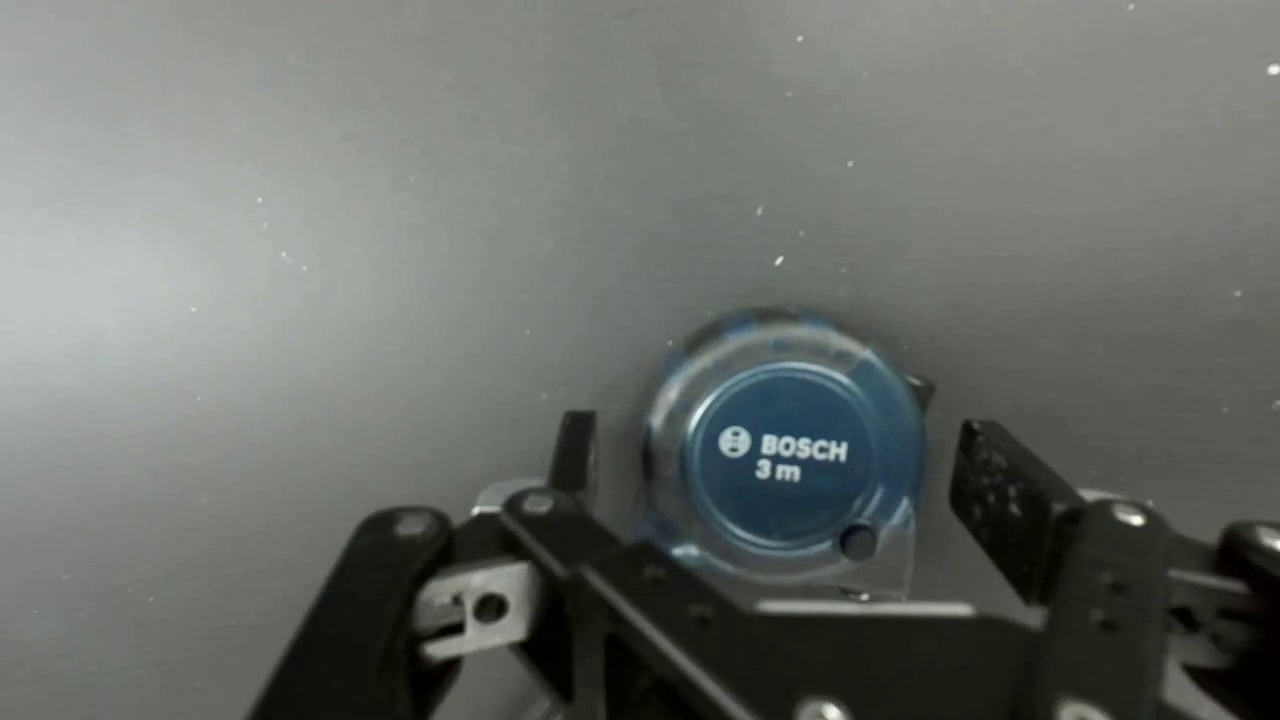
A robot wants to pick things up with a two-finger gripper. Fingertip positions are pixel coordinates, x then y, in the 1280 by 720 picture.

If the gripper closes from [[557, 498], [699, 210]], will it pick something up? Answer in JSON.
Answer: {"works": false, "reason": "slips"}

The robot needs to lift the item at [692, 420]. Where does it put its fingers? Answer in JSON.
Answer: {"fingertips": [[620, 531], [938, 336]]}

